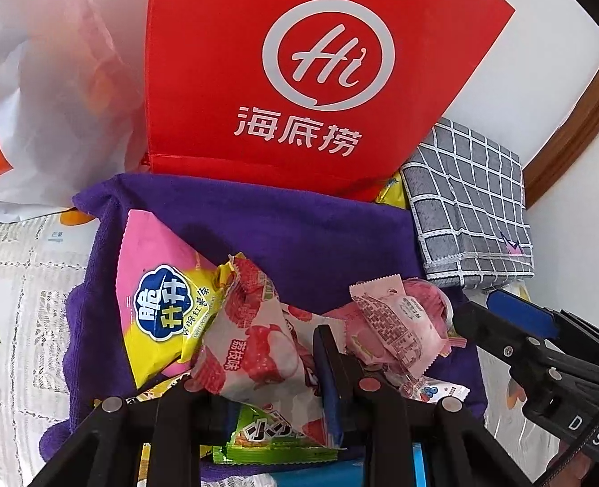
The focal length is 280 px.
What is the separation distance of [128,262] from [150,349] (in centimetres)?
5.0

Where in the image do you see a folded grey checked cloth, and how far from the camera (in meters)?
(465,211), 0.292 meters

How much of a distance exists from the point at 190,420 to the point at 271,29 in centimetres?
18.3

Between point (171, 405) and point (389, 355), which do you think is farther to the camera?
point (389, 355)

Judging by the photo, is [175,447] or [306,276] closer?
[175,447]

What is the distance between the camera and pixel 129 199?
0.180 meters

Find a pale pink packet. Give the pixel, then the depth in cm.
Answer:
[398,328], 17.1 cm

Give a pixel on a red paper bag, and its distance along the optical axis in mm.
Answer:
(308,63), 146 mm

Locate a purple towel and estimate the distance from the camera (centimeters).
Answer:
(286, 229), 24.5 centimeters

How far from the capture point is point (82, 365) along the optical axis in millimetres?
111

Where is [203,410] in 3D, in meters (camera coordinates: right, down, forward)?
(-0.028, 0.049, 0.067)

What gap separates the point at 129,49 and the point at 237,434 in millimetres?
342

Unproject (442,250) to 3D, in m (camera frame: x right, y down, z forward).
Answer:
(0.141, 0.005, 0.246)

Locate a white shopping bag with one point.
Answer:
(17, 108)

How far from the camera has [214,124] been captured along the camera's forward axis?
0.178 m

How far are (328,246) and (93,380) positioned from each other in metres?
0.219

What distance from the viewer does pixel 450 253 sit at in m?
0.245

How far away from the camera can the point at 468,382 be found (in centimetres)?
20.3

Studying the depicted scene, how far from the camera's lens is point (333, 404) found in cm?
7.3

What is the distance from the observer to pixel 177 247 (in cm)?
14.2

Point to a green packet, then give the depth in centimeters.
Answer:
(273,440), 12.2 centimeters

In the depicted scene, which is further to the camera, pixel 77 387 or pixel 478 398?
pixel 478 398

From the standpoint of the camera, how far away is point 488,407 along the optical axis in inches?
8.98
